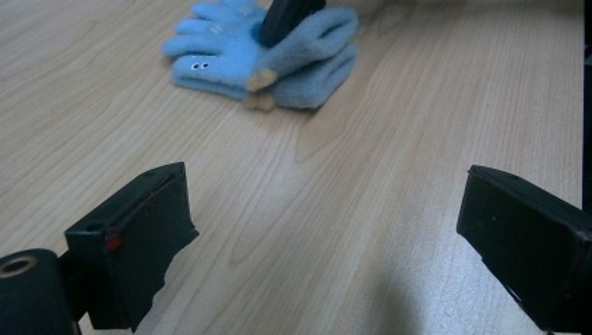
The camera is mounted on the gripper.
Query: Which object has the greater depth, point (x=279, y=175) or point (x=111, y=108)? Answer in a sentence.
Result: Of the pair point (x=279, y=175) and point (x=111, y=108), the one farther out is point (x=111, y=108).
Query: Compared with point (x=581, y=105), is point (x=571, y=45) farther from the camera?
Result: yes
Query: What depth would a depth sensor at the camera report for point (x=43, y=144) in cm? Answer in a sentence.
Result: The z-distance from the camera to point (x=43, y=144) is 17.1 cm.
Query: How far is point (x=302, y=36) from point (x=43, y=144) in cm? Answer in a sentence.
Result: From point (x=302, y=36) to point (x=43, y=144) it is 15.8 cm.
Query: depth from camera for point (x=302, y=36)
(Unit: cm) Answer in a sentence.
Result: The estimated depth of point (x=302, y=36) from the camera is 15.0 cm.
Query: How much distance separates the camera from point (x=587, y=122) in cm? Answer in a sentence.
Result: The camera sees point (x=587, y=122) at a depth of 17.6 cm.
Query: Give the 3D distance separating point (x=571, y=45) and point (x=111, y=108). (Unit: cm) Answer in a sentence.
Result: The actual distance between point (x=571, y=45) and point (x=111, y=108) is close to 30.1 cm.
